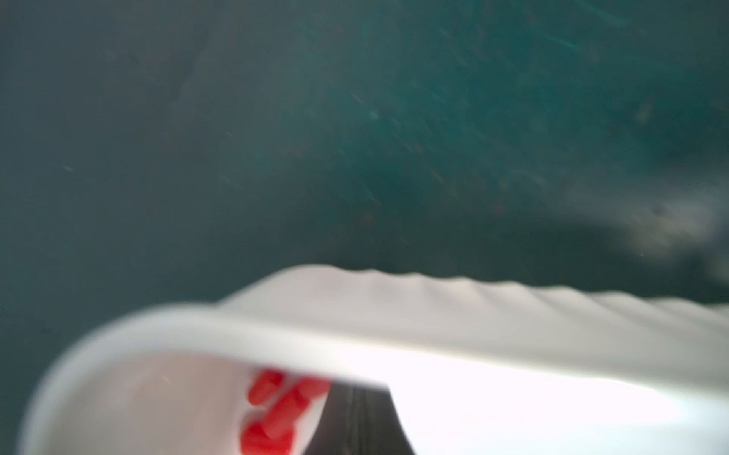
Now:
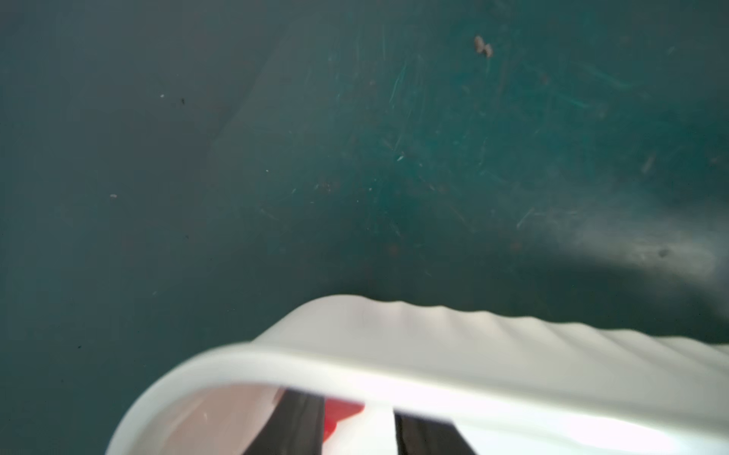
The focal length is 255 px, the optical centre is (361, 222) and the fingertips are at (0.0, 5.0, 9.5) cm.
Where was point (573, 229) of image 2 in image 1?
[561, 188]
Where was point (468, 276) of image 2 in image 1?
[450, 242]
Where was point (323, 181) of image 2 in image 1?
[291, 146]
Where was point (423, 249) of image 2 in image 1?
[402, 216]
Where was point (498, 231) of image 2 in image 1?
[480, 193]
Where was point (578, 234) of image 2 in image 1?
[566, 194]
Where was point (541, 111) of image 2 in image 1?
[527, 55]
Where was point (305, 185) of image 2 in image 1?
[272, 151]
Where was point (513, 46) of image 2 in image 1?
out of view
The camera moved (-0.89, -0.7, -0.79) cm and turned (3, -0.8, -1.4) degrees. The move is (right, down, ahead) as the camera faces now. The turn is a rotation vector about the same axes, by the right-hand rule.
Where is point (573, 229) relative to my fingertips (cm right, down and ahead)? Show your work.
Match in image 1: (561, 188)
Lens distortion: small, but non-square pixels can throw off triangulation
Estimated depth ≈ 9.3 cm
Right of the camera = (x − centre x) × depth / focal length = (573 − 361) × 9.3 / 255 = 7.7 cm
Down from the camera = (y − centre y) × depth / focal length = (229 − 222) × 9.3 / 255 = 0.3 cm
From the fingertips = (right, down, depth) − fingertips = (7.7, 0.3, 9.3) − (0.0, 5.0, 9.5) = (7.7, -4.7, -0.2) cm
Would closing now pinch that exact spot? no
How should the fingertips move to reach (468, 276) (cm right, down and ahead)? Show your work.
Match in image 1: (450, 242)
Lens distortion: small, but non-square pixels can throw off triangulation
Estimated depth ≈ 10.1 cm
Right of the camera ≈ 4.3 cm
Down from the camera ≈ 2.0 cm
From the fingertips = (right, down, depth) − fingertips = (4.3, 2.0, 10.1) − (0.0, 5.0, 9.5) = (4.3, -3.0, 0.6) cm
Would closing now pinch that exact spot? no
